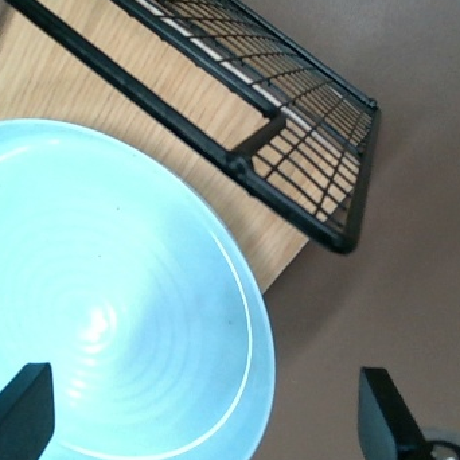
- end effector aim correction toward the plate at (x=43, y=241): 78 millimetres to the left; 29 millimetres up
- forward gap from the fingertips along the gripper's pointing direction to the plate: 71 millimetres
